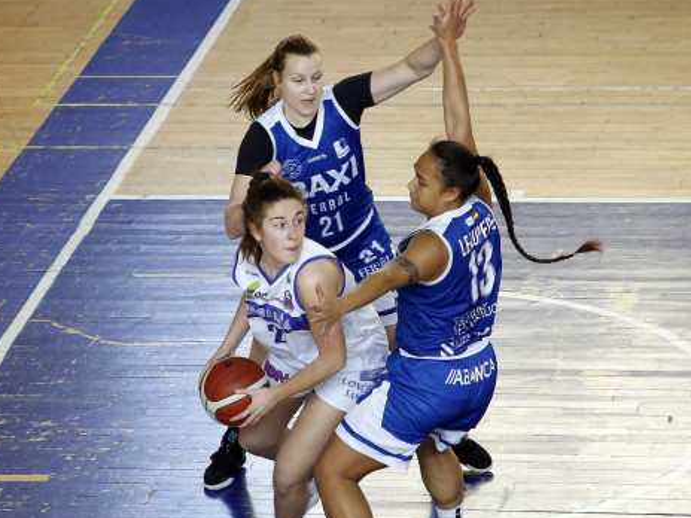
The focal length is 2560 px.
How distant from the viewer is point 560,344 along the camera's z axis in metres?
13.8

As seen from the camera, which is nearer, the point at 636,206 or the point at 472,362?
the point at 472,362

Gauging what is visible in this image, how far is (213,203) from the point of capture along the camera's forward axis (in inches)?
686

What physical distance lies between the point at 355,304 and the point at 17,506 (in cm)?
324

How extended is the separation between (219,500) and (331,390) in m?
1.86

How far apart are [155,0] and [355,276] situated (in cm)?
1267

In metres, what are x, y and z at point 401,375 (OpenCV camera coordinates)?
(0.21, 0.44, 9.66)

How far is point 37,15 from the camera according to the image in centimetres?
2358

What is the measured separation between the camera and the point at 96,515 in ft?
37.9

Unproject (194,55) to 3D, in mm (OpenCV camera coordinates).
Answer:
(-1280, -1723, 21757)

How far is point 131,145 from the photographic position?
1918cm

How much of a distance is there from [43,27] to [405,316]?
14039 millimetres

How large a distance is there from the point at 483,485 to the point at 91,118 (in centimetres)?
902

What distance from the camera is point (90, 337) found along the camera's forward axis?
14477mm

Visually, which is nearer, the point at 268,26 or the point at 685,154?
the point at 685,154

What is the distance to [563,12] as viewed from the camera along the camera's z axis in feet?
74.5

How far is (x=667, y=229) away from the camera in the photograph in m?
16.0

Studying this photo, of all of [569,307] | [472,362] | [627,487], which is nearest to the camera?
[472,362]

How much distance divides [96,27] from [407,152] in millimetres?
5587

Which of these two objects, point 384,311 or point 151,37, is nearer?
point 384,311

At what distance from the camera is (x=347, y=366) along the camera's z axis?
10.1 m

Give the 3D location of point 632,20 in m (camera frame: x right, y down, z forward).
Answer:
(2.49, -2.08, 22.18)

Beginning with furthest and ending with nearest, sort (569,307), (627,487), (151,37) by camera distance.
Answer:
1. (151,37)
2. (569,307)
3. (627,487)
